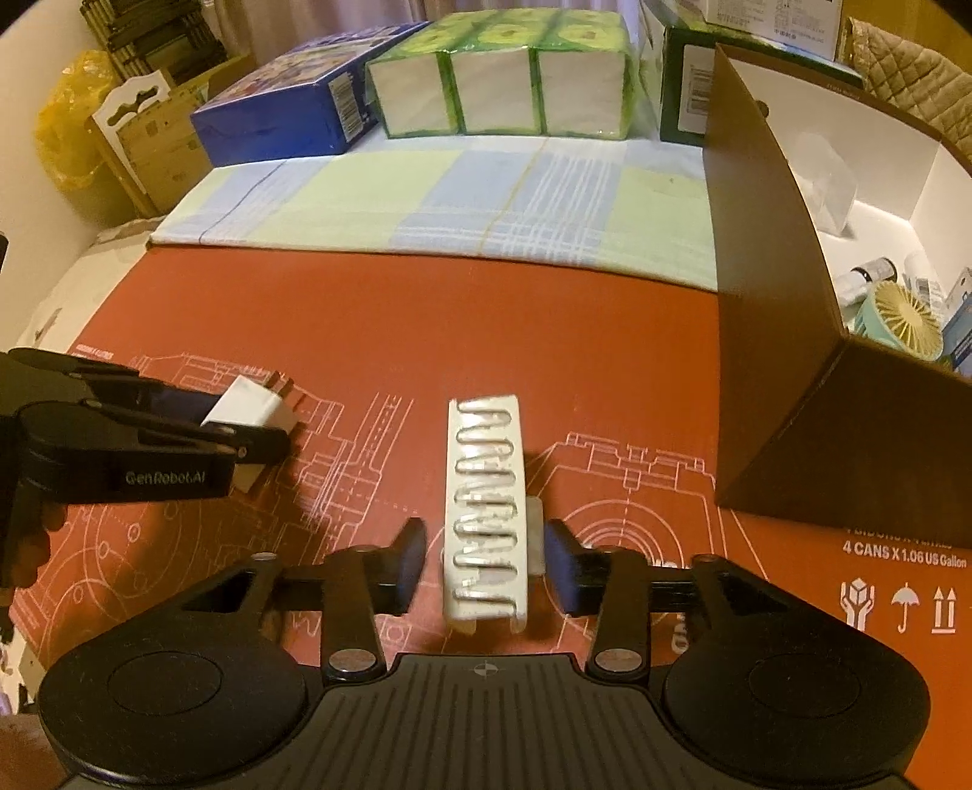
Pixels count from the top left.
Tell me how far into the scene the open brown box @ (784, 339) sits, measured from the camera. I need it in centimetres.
12.7
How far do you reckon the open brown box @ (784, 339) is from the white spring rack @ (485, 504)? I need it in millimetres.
113
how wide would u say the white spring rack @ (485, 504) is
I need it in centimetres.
2.4
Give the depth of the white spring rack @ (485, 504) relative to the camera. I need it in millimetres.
134
